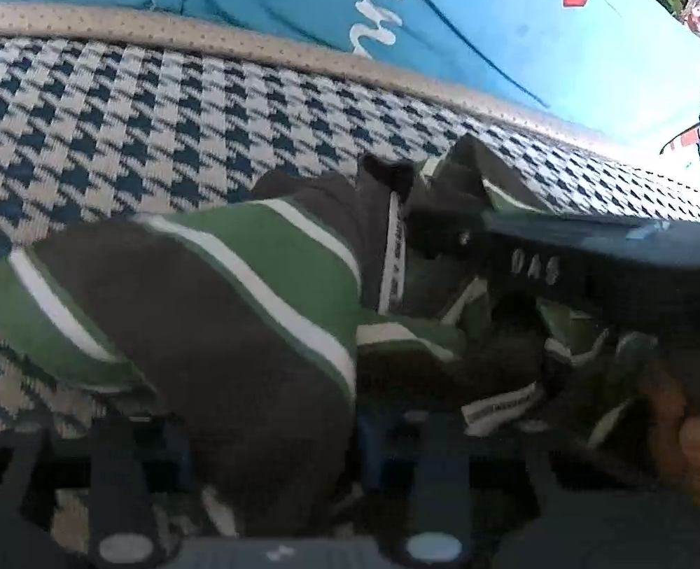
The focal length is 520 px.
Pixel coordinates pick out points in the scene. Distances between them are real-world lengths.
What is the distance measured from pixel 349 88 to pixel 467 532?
317 millimetres

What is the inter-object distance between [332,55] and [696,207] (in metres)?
0.465

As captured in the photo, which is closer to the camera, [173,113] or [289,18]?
[173,113]

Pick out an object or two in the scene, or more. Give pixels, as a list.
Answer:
- striped shirt (212, 293)

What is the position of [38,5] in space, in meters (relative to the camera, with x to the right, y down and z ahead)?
(-0.192, -0.179, 0.254)

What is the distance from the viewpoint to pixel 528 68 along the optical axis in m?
0.414

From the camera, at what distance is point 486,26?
379 mm

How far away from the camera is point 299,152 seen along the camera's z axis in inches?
10.57

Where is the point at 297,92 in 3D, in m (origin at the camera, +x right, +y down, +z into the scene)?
(-0.030, -0.118, 0.305)

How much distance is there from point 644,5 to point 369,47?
0.324 metres

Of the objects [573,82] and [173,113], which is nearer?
[173,113]

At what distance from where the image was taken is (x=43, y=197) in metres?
0.187

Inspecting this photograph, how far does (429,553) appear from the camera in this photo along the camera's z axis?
0.061m

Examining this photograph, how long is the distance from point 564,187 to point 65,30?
1.207 feet

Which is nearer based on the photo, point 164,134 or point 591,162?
point 164,134

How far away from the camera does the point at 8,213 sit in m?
0.176

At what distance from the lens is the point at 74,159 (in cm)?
20.6

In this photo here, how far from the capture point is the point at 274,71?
0.316 meters
